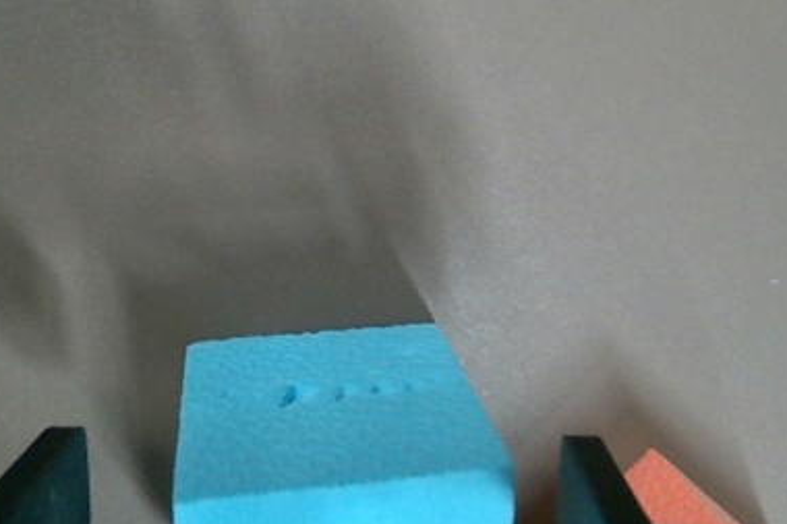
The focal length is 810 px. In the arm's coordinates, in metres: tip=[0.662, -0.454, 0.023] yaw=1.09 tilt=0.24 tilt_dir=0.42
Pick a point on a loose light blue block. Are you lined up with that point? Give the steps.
Loose light blue block: pixel (338, 487)
Going straight down, the gripper lands at: (324, 475)
Error right in the picture ≈ -0.001 m
Error up in the picture ≈ 0.017 m
Picture right, in the arm's axes = (cos(yaw), sin(yaw)) = (cos(1.09), sin(1.09)) = (0.462, 0.887)
Picture up, in the arm's axes = (-sin(yaw), cos(yaw)) = (-0.887, 0.462)
Move = error right × picture right + error up × picture up = -0.001 × (0.462, 0.887) + 0.017 × (-0.887, 0.462) = (-0.016, 0.007) m
Goal = tip + move = (0.662, -0.454) + (-0.016, 0.007) = (0.646, -0.447) m
Distance to move = √((-0.016)² + 0.007²) = 0.017 m
Lined up (within 0.02 m)? 0.017 < 0.02, so yes
